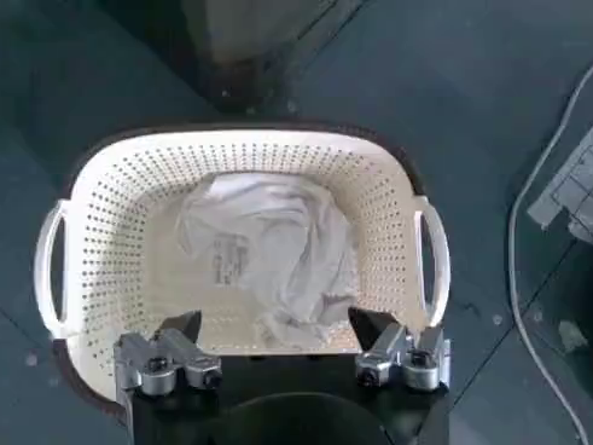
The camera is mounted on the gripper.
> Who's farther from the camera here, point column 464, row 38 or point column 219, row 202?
point column 464, row 38
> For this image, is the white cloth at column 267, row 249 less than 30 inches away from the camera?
yep
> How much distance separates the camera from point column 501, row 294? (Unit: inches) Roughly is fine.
23
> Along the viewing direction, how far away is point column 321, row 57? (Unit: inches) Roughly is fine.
23
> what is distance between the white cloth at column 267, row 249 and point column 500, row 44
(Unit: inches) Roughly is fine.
18
